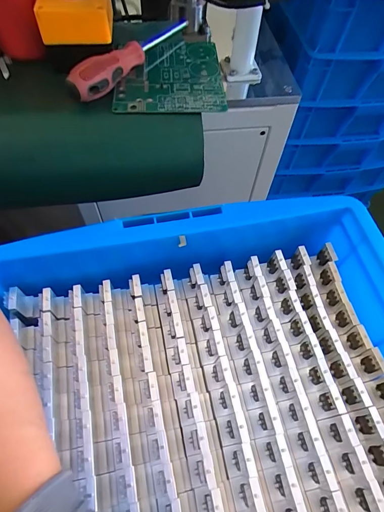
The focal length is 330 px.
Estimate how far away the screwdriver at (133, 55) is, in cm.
37.3
